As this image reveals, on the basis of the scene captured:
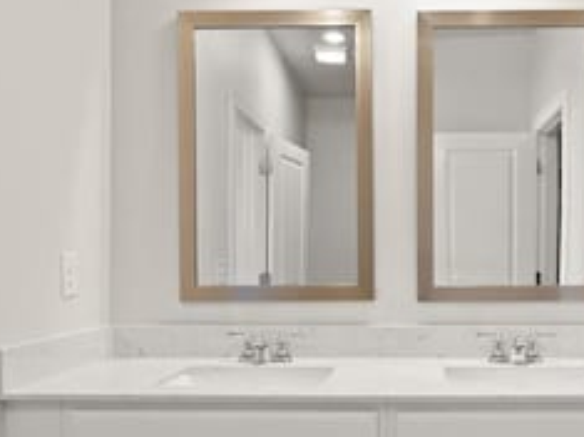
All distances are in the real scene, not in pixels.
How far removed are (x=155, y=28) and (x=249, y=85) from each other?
0.32m

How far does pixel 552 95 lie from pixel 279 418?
125 centimetres

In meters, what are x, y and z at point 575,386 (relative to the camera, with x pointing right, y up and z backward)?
(0.72, -0.43, -2.29)

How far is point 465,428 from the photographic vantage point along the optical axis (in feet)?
6.58

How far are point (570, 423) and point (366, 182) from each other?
38.8 inches

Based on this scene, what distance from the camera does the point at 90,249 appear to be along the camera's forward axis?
2645 mm

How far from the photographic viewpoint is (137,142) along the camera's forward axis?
2.79m

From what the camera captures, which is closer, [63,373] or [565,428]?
[565,428]

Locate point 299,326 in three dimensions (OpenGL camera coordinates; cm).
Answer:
(3, -32, -270)

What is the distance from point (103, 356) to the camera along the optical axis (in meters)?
2.70

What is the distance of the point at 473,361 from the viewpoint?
2.59m

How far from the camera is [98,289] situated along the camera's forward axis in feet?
8.85

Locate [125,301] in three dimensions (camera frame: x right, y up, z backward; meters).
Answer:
(-0.48, -0.25, -2.77)

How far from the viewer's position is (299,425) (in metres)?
2.05

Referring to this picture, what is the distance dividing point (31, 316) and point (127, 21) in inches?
38.4

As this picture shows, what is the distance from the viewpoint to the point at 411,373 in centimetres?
233

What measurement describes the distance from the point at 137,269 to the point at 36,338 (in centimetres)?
53

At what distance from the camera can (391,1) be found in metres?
2.72

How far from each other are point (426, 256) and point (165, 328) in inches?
30.9
